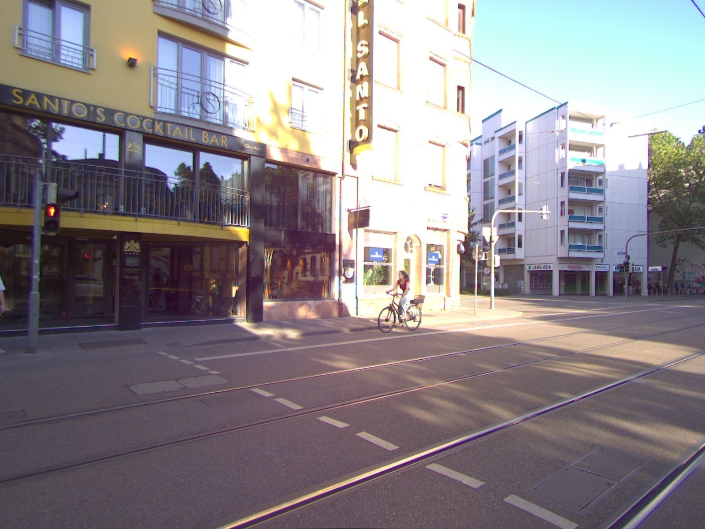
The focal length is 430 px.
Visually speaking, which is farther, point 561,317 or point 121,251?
point 561,317

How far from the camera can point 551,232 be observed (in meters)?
43.8

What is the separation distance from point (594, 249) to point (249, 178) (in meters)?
40.9

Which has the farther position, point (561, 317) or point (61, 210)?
point (561, 317)

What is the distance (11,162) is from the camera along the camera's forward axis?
385 inches

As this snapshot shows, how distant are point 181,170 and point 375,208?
7291mm

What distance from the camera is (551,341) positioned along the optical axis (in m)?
10.0

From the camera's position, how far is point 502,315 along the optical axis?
16.7 metres

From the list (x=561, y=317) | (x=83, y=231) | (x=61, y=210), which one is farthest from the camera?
(x=561, y=317)

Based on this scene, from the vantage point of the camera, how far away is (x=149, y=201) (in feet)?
36.1

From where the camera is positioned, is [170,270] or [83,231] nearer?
[83,231]

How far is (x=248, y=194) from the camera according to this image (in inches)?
518

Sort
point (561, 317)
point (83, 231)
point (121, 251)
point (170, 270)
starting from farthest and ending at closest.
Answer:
point (170, 270), point (561, 317), point (83, 231), point (121, 251)

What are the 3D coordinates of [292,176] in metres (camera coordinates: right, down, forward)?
(-2.05, -2.88, 14.72)

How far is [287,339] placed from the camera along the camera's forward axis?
33.2ft

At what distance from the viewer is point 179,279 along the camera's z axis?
700 inches

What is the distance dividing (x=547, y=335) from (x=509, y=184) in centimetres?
4273

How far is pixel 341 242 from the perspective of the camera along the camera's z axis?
1557 centimetres

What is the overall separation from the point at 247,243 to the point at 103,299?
14.5ft

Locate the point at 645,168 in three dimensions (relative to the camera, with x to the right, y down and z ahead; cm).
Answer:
(3387, -1064, 5053)

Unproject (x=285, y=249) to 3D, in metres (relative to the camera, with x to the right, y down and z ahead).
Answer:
(-2.74, -0.59, 17.67)

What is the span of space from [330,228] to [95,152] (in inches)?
293

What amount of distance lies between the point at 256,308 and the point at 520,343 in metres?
7.64
